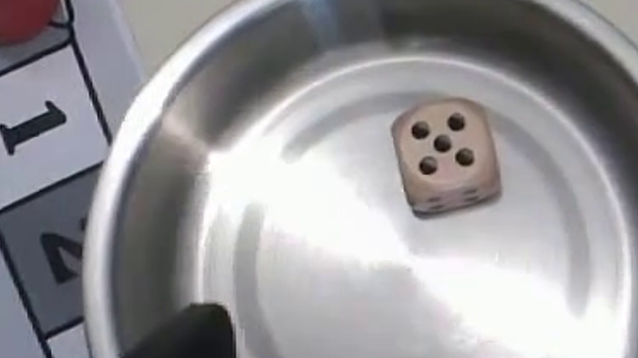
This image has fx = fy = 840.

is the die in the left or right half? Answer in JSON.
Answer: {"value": "right"}
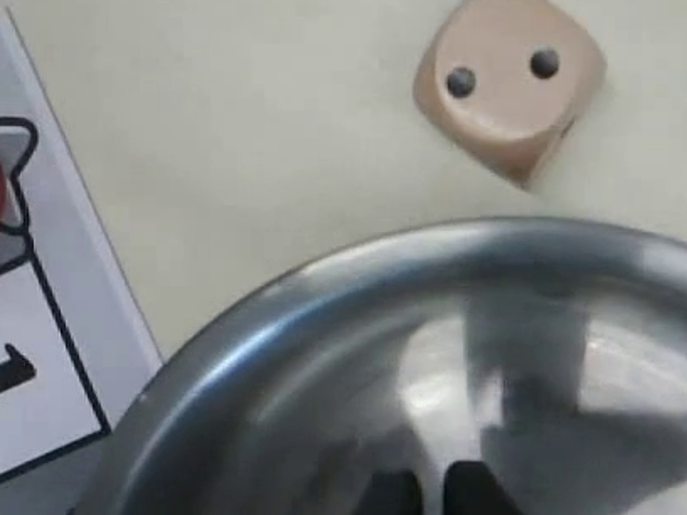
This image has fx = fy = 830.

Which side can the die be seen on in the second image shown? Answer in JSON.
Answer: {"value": "right"}
